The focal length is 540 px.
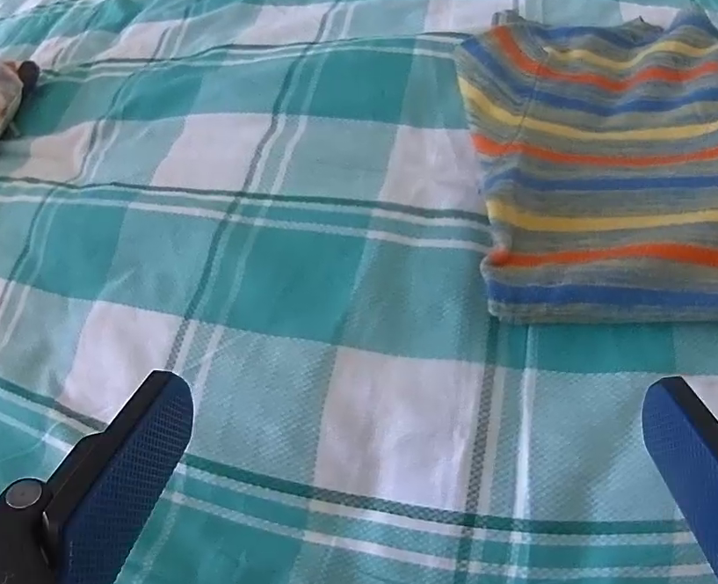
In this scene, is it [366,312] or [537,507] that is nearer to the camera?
[537,507]

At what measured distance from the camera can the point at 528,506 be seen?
22.5 centimetres

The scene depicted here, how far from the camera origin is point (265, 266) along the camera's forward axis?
315 mm

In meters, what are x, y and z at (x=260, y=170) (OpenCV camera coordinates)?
(-0.067, -0.081, 0.356)

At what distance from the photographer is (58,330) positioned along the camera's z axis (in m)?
0.320

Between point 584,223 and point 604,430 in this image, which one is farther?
point 584,223

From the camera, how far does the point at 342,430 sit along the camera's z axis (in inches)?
10.24

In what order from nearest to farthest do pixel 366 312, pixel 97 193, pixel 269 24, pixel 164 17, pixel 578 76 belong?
pixel 366 312 → pixel 578 76 → pixel 97 193 → pixel 269 24 → pixel 164 17

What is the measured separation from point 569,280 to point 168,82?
0.367 metres

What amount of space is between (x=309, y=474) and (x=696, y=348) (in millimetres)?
203

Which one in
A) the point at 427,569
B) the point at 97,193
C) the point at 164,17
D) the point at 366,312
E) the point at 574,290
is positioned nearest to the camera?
the point at 427,569

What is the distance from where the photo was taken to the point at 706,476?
3.03 inches

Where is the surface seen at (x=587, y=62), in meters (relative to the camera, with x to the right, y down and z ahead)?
(0.160, -0.161, 0.335)

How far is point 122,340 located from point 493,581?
0.240m

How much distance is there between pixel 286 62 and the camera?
1.331 ft

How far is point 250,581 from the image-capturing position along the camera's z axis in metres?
0.229

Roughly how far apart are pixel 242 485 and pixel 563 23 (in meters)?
0.405

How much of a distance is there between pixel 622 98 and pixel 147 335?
33.8 cm

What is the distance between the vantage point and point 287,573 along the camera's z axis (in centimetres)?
23.0

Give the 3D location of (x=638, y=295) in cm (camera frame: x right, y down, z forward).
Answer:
(13.9, 0.4, 24.7)

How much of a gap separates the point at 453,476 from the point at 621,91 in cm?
26.9

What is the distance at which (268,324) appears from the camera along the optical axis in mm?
294

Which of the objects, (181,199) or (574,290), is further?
(181,199)
